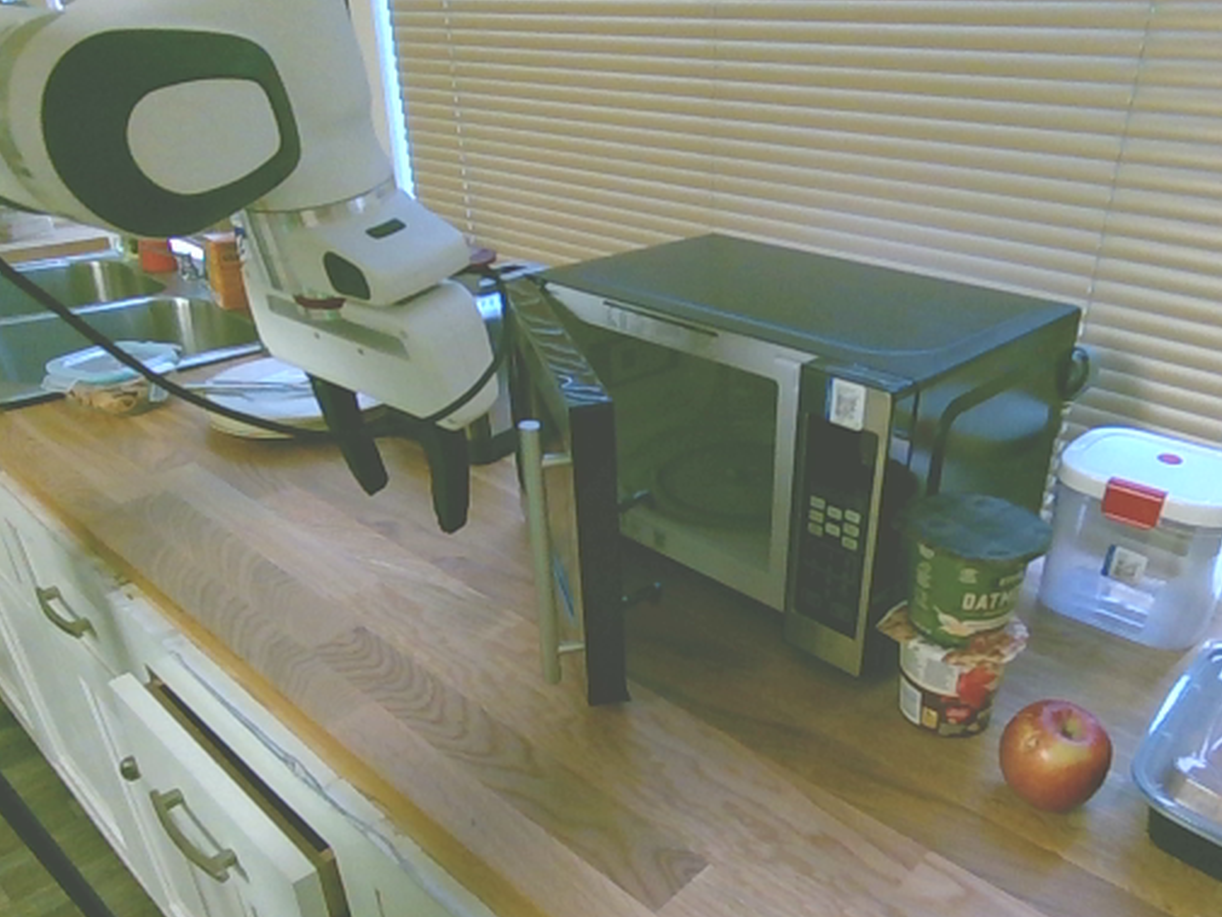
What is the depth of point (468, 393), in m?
0.539
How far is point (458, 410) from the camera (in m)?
0.537
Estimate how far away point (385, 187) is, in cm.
52.4
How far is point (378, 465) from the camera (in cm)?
67.9
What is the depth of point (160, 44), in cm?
40.6
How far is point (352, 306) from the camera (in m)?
0.522
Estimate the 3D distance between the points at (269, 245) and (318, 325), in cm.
7.4
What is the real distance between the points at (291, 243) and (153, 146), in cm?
9.7
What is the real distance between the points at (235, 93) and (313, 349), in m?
0.190
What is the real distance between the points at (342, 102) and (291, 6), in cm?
4.6
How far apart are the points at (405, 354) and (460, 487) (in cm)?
11.1
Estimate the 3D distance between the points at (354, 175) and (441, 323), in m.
0.087
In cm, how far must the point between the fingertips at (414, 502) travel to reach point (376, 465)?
4.3
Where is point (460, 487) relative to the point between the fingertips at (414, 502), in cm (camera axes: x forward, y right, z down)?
-4.0, 4.1, -0.7
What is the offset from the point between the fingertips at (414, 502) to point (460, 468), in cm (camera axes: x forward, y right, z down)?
-4.9, 4.4, -1.9
